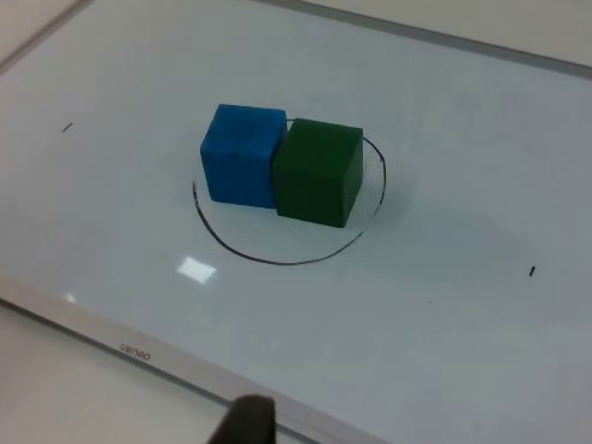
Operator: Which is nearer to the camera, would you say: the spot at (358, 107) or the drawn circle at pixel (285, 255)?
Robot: The drawn circle at pixel (285, 255)
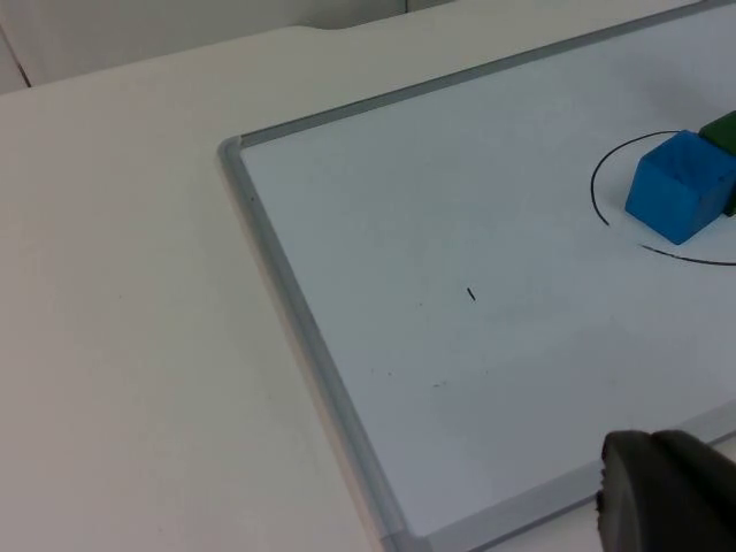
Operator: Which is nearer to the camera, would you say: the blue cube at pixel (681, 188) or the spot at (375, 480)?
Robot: The spot at (375, 480)
